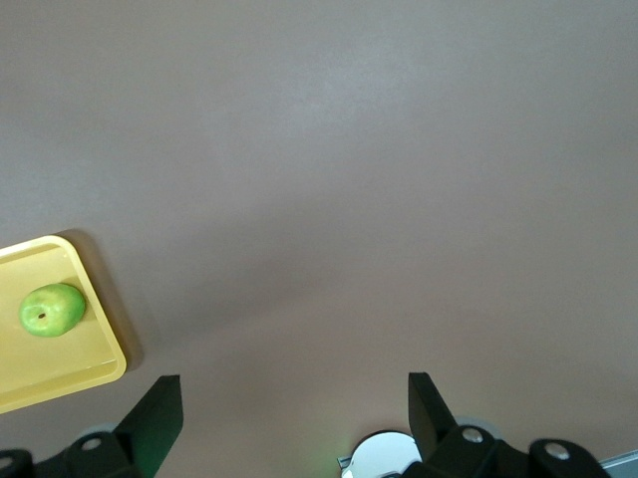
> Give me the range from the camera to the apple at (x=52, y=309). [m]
Roughly 0.571 meters.
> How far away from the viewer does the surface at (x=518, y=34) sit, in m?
Roughly 0.568 meters.
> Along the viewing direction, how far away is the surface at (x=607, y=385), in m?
Roughly 0.728 meters.
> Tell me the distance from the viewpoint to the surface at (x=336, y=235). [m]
Roughly 0.633 meters.
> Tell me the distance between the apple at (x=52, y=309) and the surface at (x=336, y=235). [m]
Roughly 0.445 meters.
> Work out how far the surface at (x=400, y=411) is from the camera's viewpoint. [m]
Roughly 0.722 meters.
